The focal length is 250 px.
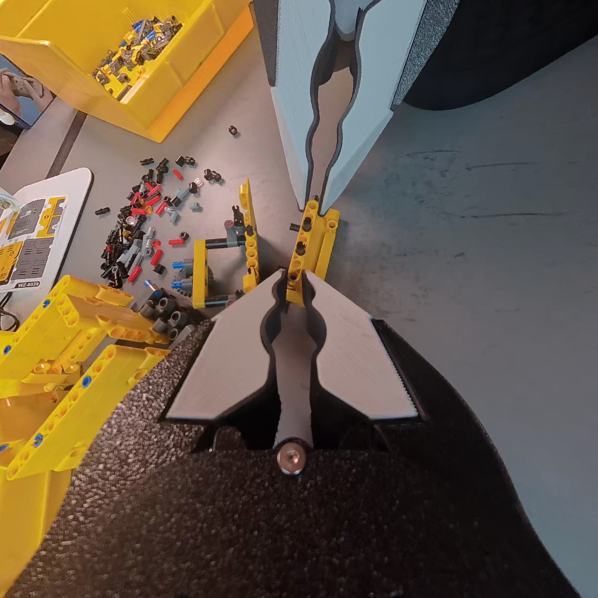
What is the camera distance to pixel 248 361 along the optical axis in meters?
0.08

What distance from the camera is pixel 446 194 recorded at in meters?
0.16

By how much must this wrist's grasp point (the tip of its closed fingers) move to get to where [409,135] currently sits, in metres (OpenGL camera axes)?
(0.083, 0.108, -0.035)

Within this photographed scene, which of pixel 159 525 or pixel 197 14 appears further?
pixel 197 14

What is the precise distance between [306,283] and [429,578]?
0.339ft

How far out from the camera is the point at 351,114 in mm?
130

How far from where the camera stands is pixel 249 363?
0.259 ft

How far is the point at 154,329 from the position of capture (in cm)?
15.2

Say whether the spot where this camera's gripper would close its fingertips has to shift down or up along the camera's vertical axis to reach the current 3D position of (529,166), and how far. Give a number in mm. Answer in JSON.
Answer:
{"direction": "up", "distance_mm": 66}

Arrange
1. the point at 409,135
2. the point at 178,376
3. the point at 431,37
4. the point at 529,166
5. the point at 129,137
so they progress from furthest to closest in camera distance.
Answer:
the point at 129,137
the point at 409,135
the point at 529,166
the point at 431,37
the point at 178,376

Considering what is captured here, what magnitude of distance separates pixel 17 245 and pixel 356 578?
43.0cm

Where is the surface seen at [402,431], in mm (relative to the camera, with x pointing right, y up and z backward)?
(25, -32, -61)

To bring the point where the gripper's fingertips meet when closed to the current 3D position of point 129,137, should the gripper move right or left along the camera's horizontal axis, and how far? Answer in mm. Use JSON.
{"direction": "left", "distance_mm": 215}

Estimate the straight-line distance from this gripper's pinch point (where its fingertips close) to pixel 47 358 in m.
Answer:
0.16

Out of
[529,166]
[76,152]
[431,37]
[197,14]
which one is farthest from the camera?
[76,152]

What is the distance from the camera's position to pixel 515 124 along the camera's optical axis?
0.539 ft

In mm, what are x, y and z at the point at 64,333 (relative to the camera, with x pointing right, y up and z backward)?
(-143, -21, -153)

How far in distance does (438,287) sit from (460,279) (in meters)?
0.01

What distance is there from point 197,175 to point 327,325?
235 millimetres

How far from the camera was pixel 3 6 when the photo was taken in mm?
316

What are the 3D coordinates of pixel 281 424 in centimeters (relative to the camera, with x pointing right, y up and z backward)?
(-1.0, -7.5, -15.1)

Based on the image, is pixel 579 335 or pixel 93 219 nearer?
pixel 579 335

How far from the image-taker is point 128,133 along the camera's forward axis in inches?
12.65

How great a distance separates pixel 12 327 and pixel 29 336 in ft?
0.57

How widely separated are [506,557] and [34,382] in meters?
0.23

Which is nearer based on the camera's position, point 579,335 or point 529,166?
point 579,335

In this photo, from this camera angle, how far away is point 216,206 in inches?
9.02
